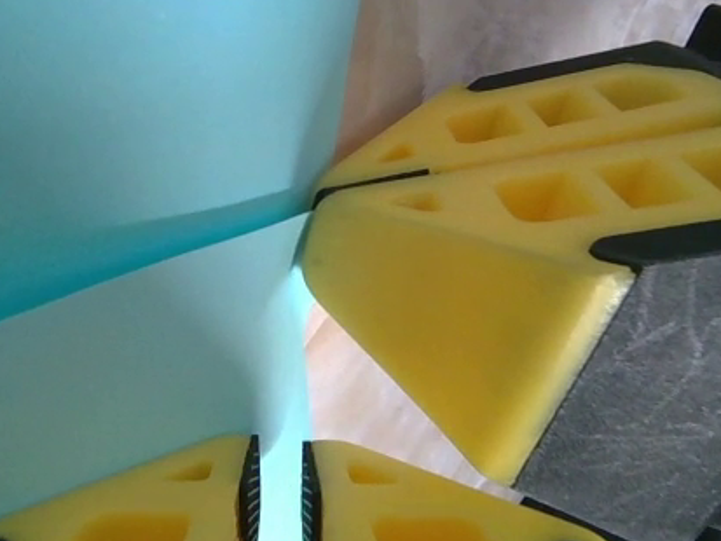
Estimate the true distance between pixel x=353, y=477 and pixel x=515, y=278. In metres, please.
0.03
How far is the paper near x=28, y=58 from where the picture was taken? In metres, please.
0.06
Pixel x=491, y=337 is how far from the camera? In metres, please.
0.08
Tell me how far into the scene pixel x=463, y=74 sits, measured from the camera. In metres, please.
0.13
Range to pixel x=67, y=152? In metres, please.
0.06
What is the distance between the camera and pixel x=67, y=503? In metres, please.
0.07
